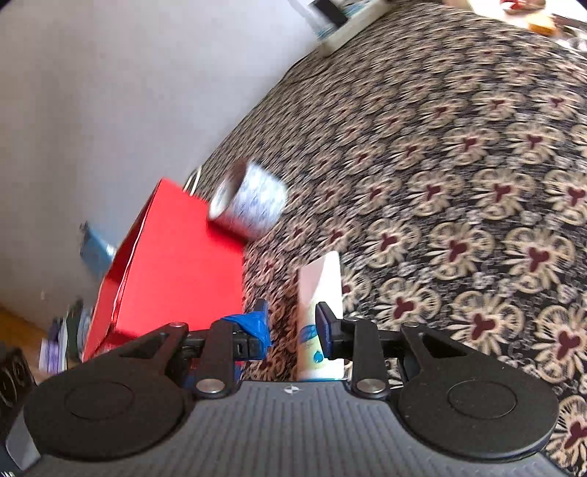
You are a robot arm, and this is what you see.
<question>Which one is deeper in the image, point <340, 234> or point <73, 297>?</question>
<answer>Point <73, 297>.</answer>
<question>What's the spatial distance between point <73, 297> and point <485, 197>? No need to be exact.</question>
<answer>180 cm.</answer>
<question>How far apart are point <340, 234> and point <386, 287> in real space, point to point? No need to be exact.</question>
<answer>7 cm.</answer>
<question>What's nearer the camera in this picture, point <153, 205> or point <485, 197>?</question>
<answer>Point <485, 197>.</answer>
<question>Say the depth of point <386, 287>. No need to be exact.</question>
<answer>17 cm.</answer>
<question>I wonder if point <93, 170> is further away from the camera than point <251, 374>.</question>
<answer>Yep.</answer>
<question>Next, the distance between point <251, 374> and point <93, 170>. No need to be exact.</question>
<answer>81 cm.</answer>
